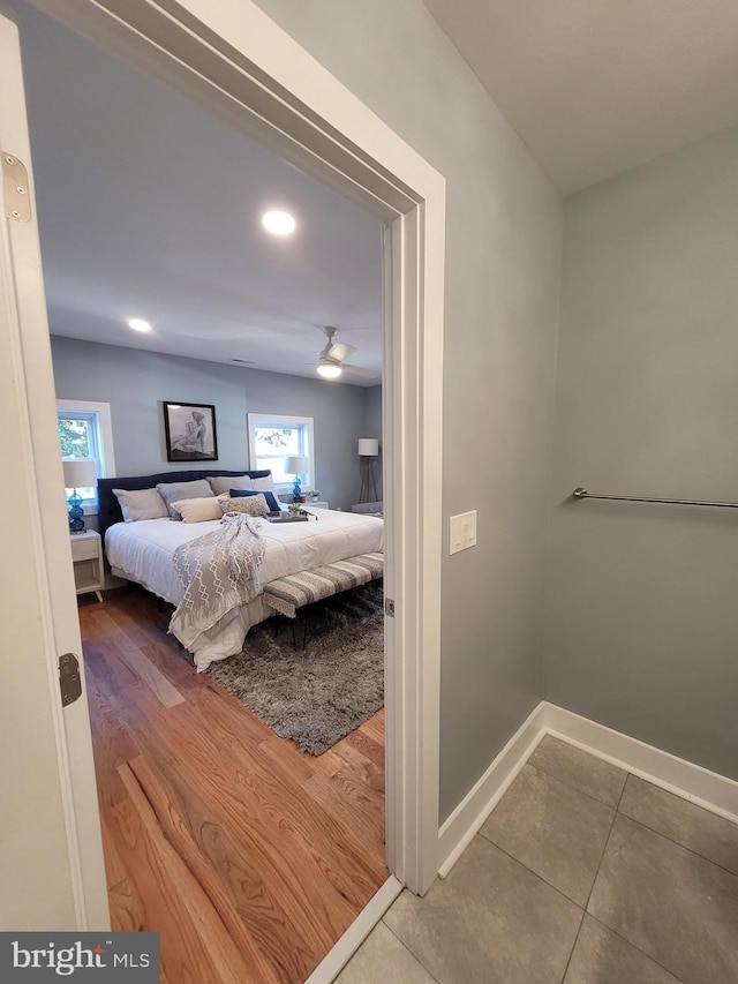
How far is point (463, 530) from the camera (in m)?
1.213
